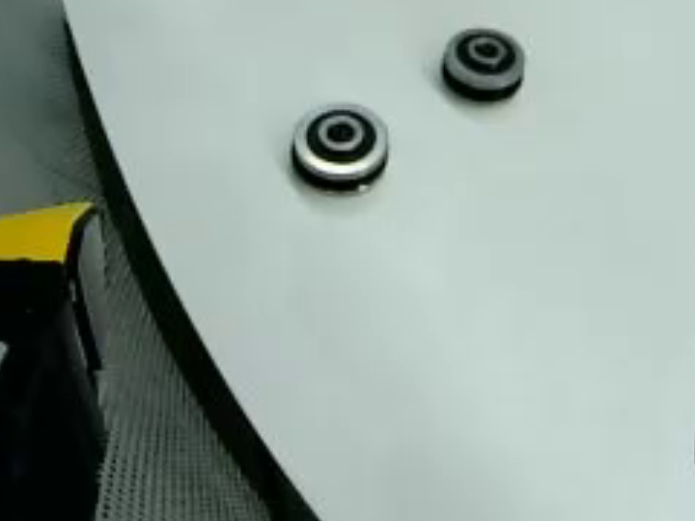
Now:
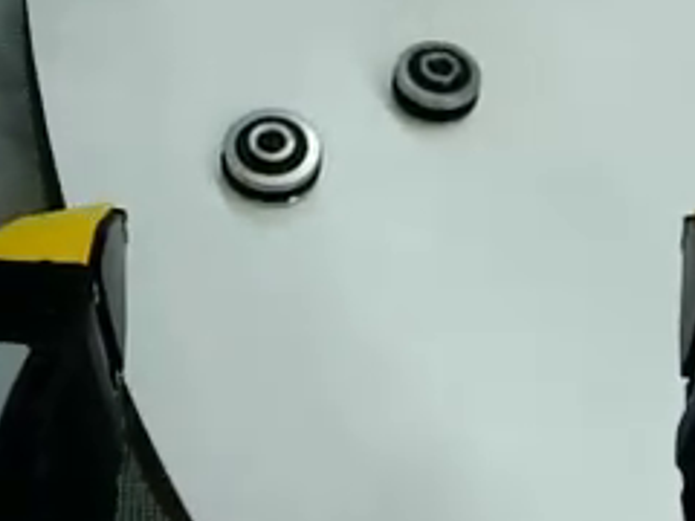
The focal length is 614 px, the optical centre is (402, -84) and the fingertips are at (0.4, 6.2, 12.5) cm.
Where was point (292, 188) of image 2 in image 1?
[361, 177]
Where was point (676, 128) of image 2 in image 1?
out of view
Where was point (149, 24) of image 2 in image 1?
[197, 36]
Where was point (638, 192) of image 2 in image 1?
[681, 160]
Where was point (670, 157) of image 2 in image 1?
out of view
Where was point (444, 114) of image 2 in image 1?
[494, 94]
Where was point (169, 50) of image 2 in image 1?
[222, 58]
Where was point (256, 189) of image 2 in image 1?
[327, 179]
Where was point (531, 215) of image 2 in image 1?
[587, 185]
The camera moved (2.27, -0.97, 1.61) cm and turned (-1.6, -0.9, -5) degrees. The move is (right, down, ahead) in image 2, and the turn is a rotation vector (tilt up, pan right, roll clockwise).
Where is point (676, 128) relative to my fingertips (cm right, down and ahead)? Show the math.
Match in image 1: out of view, so can't triangulate
Depth by eye ≈ 29.5 cm
Right of the camera ≈ 14.8 cm
Down from the camera ≈ 11.5 cm
From the fingertips = (right, down, depth) − fingertips = (14.8, 11.5, 29.5) − (0.4, 6.2, 12.5) = (14.4, 5.3, 17.0) cm
Between the fingers? no
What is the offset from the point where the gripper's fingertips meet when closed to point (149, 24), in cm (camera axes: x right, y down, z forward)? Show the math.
Match in image 1: (197, 36)
Lens distortion: too large to triangulate
Depth by eye ≈ 31.0 cm
Right of the camera ≈ -13.8 cm
Down from the camera ≈ 5.9 cm
From the fingertips = (right, down, depth) − fingertips = (-13.8, 5.9, 31.0) − (0.4, 6.2, 12.5) = (-14.2, -0.3, 18.5) cm
Between the fingers? no
